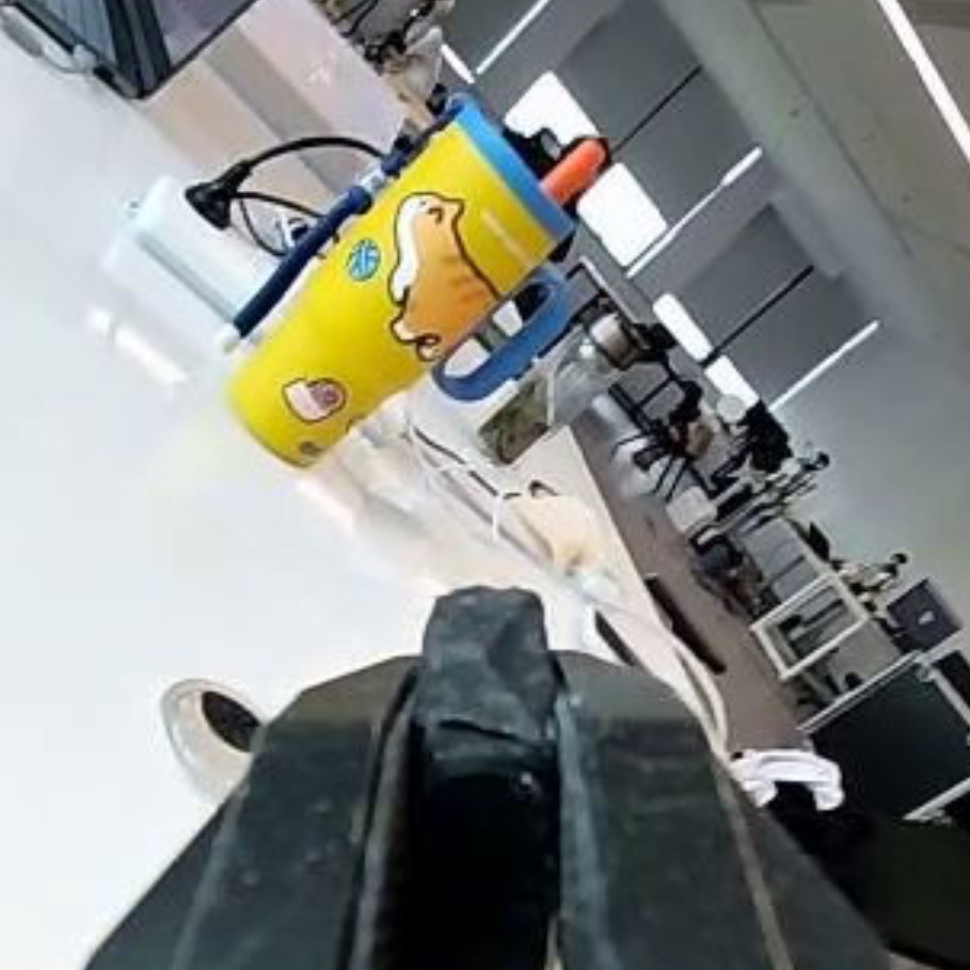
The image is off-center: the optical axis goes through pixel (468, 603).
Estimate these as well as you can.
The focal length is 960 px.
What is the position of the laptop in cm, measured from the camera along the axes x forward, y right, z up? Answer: 88.1, -30.0, 54.9
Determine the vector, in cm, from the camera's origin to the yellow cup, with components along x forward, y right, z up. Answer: 49.6, -0.5, 20.0
